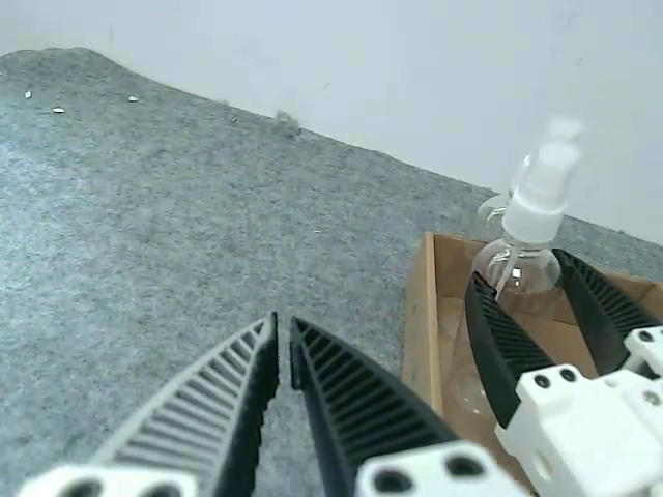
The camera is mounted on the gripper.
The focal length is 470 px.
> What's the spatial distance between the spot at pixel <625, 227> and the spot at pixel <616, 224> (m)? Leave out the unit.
0.009
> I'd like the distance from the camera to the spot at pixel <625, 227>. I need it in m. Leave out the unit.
0.497
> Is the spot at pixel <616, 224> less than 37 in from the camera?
Yes.
